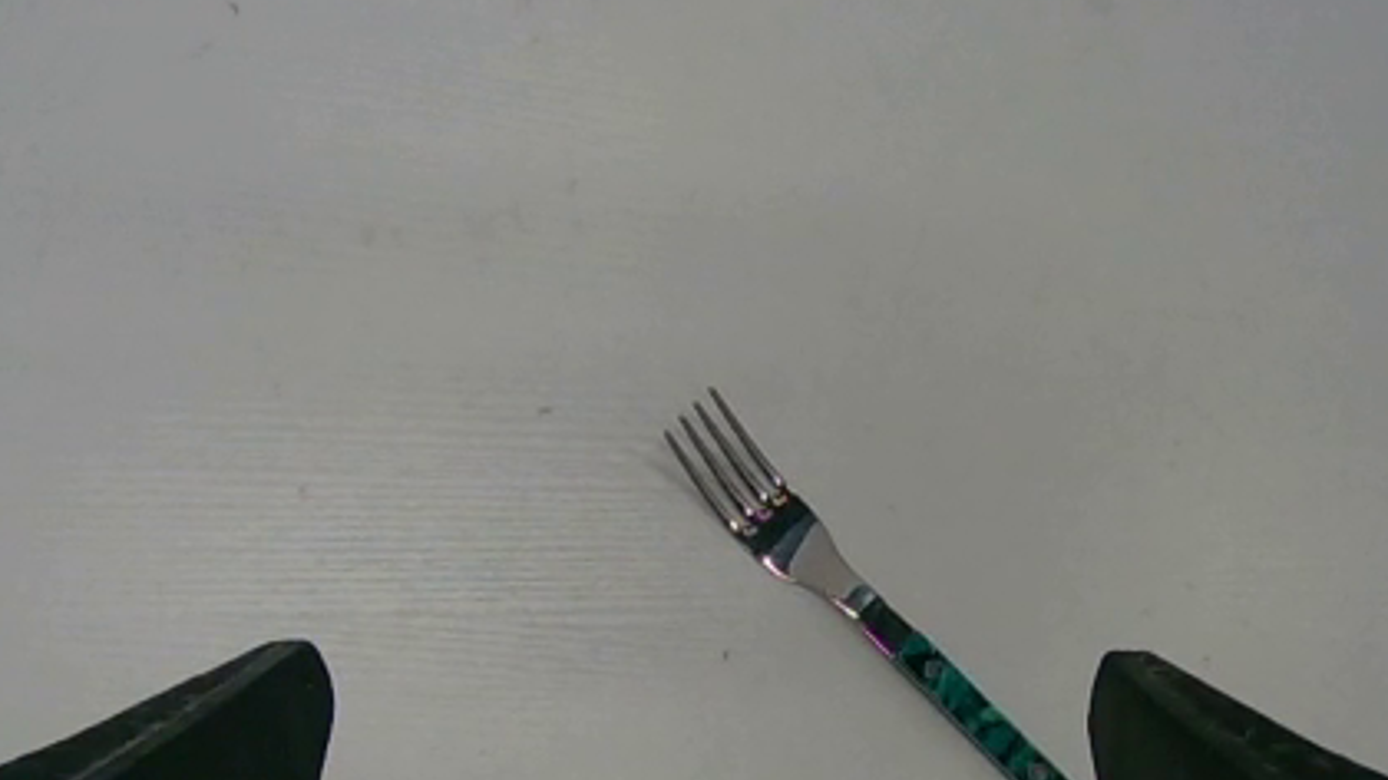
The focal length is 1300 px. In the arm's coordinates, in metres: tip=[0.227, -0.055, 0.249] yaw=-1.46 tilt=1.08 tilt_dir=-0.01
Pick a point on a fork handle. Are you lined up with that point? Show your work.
Fork handle: at (897, 642)
Spot straight below the gripper: (556, 730)
Offset right in the image ≈ 0.104 m
Offset up in the image ≈ 0.028 m
Image right, in the arm's axes = (cos(yaw), sin(yaw)) = (cos(-1.46), sin(-1.46)) = (0.111, -0.994)
Image up, in the arm's axes = (-sin(yaw), cos(yaw)) = (0.994, 0.111)
Move = offset right × image right + offset up × image up = 0.104 × (0.111, -0.994) + 0.028 × (0.994, 0.111) = (0.039, -0.100) m
Goal = tip + move = (0.227, -0.055) + (0.039, -0.100) = (0.266, -0.155) m
Distance to move = √(0.039² + (-0.100)²) = 0.107 m
Lined up (within 0.02 m)? 0.107 ≥ 0.02, so no
